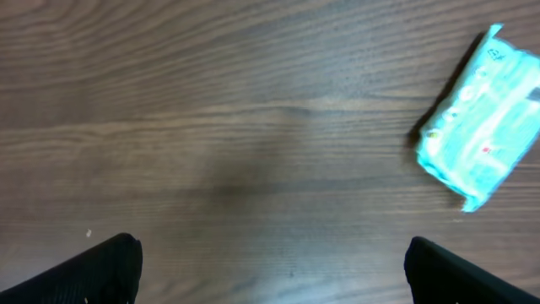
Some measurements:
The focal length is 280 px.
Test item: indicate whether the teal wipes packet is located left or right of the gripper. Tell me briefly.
To center on the teal wipes packet, the arm must translate right.

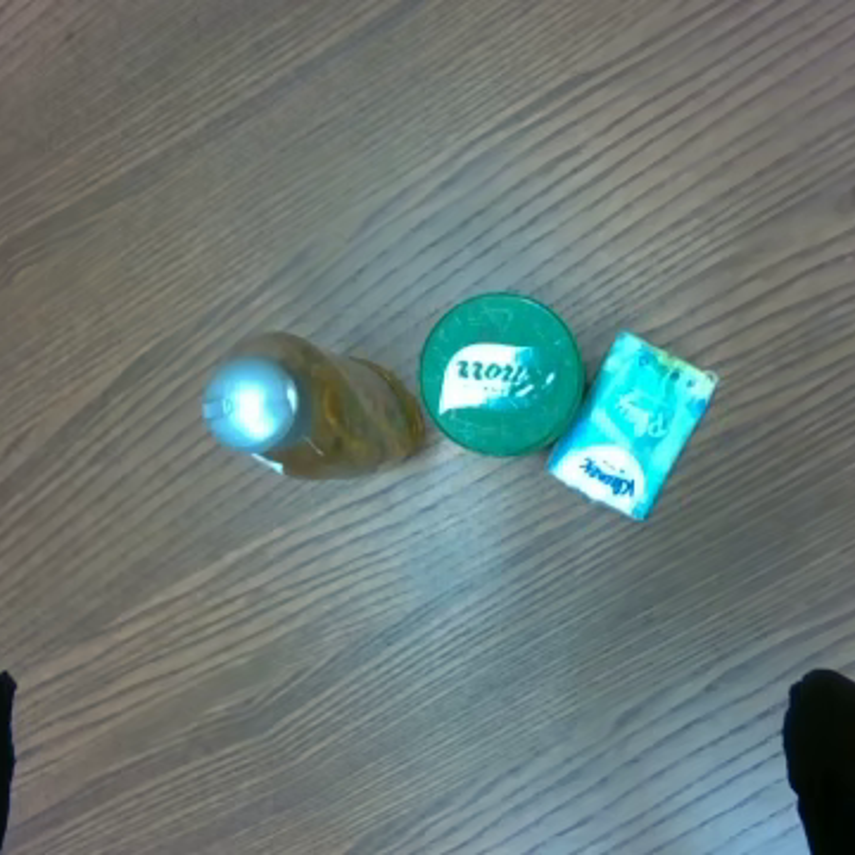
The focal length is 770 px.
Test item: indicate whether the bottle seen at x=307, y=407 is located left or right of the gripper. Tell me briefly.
To center on the bottle seen at x=307, y=407, the arm must translate left.

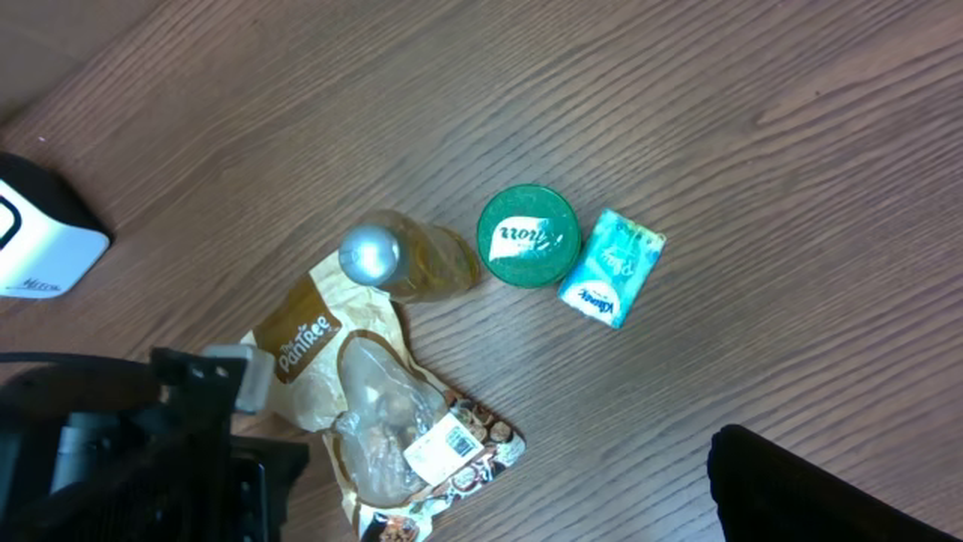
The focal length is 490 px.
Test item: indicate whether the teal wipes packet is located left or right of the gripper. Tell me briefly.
To center on the teal wipes packet, the arm must translate right.

